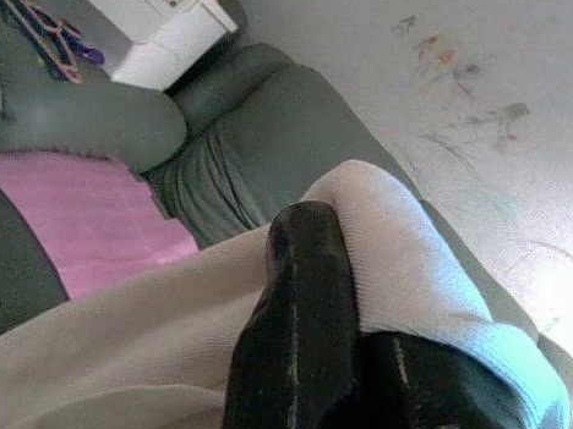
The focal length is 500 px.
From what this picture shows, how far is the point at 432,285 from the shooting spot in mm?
68

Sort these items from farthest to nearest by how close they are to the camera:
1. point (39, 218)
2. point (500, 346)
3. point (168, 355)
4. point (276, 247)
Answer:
point (39, 218) > point (168, 355) > point (276, 247) > point (500, 346)

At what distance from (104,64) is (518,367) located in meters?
1.140

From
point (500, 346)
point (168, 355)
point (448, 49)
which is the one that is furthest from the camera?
point (448, 49)

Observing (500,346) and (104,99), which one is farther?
(104,99)

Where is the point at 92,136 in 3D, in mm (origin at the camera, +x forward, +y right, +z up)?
(1009, -392, 159)

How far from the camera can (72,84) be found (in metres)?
0.928

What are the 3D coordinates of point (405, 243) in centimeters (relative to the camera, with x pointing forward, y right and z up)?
(7.8, 1.9, -0.5)

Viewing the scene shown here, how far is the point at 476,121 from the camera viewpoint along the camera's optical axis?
1.385 m

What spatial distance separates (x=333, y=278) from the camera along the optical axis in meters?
0.071

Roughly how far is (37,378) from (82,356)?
0.047 feet

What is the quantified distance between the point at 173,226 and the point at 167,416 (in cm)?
104.4

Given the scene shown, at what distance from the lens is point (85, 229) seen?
2.895 ft

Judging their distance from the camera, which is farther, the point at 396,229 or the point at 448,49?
the point at 448,49

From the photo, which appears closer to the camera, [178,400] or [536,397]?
[536,397]

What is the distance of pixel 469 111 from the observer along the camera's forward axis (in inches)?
54.54

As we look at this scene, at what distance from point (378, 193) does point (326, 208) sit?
11mm

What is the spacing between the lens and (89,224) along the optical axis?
901mm

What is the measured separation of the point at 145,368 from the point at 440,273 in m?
0.073

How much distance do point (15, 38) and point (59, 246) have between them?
0.390 meters

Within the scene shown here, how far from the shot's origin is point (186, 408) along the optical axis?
0.101m

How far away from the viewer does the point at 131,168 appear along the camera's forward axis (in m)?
1.168

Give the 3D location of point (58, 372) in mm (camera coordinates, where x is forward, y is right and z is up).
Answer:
(126, -57, -39)
